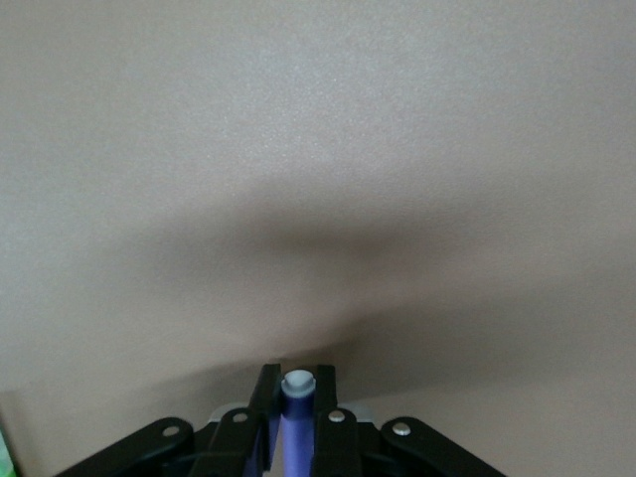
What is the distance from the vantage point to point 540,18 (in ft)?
0.43

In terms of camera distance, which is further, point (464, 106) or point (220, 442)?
point (464, 106)

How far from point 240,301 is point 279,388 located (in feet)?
0.12

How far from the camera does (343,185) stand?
0.14 metres

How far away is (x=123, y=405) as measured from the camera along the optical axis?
16.2 centimetres

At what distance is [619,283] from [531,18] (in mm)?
104

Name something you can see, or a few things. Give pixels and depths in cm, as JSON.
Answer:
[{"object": "dark purple pen", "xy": [295, 418], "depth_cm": 14.3}]

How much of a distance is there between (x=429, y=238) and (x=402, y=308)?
0.03 meters

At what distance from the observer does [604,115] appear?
0.449ft

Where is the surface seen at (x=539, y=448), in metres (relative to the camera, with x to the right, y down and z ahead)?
(0.092, 0.087, 0.161)

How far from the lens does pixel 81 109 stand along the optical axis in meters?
0.14

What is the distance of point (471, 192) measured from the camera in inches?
5.63

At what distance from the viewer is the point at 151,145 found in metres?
0.14

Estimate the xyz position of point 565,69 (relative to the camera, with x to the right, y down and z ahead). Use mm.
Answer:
(86, -61, 134)

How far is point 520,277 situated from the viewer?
0.15 m

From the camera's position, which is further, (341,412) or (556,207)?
(556,207)

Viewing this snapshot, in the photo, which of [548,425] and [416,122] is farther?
[548,425]

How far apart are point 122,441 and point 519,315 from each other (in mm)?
143
